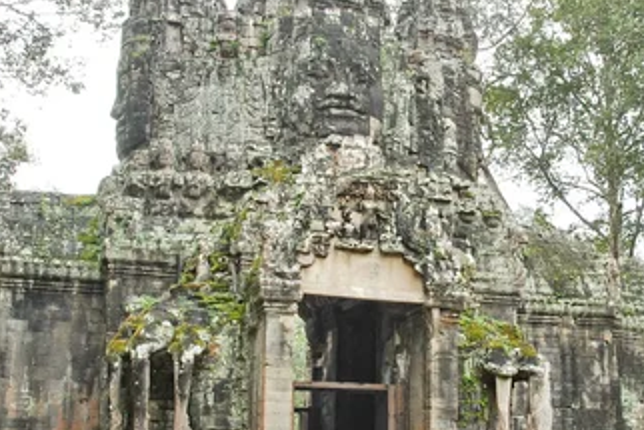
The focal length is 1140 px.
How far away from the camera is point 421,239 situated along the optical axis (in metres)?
16.9

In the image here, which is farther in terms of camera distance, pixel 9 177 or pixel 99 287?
pixel 9 177

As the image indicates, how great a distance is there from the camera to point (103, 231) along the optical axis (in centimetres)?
1986

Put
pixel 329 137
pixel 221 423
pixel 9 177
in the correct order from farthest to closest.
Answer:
pixel 9 177 > pixel 329 137 > pixel 221 423

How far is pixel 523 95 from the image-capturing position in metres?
32.1

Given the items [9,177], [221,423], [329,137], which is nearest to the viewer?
[221,423]

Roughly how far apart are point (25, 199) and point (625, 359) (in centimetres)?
1170

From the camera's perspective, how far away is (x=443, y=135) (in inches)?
883

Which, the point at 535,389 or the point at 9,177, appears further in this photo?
the point at 9,177

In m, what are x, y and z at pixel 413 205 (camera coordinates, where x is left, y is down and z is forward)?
(-1.37, -0.15, 17.14)

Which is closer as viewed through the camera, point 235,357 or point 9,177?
point 235,357

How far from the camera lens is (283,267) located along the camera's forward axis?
16265 millimetres

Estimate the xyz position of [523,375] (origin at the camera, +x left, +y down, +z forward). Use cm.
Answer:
(-306, 244, 1723)

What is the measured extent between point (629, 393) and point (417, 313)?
698 centimetres

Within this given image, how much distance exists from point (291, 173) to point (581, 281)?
664 centimetres

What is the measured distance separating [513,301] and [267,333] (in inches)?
254

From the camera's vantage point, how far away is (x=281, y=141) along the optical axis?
69.3ft

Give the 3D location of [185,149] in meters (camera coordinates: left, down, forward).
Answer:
(2.46, -1.19, 20.91)

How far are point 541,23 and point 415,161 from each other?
10.8 metres

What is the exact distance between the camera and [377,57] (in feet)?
71.7

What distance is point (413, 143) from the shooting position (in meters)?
22.2

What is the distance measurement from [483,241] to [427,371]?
520cm

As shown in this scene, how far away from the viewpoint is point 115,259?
19151 mm
